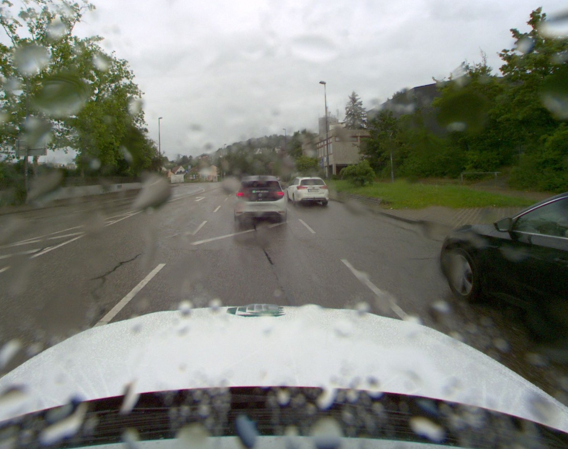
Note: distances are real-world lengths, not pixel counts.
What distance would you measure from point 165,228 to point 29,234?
12.3ft

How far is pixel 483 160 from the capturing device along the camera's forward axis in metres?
26.6

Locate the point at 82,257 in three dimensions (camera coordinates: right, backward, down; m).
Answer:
(-3.87, -6.48, 0.62)

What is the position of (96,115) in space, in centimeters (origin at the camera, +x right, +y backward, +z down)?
(-1331, -2269, -750)

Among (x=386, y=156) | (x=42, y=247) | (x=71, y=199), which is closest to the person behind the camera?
(x=42, y=247)

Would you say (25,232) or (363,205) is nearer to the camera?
(25,232)

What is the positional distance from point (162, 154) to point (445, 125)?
3723 centimetres

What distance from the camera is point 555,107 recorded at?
21397mm

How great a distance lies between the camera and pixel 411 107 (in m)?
40.9

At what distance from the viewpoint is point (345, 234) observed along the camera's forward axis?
9.37 m

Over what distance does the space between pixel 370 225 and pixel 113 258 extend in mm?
7182

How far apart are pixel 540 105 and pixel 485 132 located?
617 centimetres

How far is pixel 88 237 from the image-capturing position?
28.2 ft

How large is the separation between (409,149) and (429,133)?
4910 mm

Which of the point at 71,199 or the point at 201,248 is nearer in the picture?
the point at 201,248

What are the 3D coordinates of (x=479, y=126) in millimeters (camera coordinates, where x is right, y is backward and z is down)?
(14784, -27597, -7544)

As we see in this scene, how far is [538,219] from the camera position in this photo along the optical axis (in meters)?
3.52

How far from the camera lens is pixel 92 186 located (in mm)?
29378

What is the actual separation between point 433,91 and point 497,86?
13379mm

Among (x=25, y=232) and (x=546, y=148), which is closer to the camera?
(x=25, y=232)

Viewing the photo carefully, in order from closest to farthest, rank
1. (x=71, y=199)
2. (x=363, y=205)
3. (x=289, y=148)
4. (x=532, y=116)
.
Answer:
(x=363, y=205), (x=532, y=116), (x=71, y=199), (x=289, y=148)

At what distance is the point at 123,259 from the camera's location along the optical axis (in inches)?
251

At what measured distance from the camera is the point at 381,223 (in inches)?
444
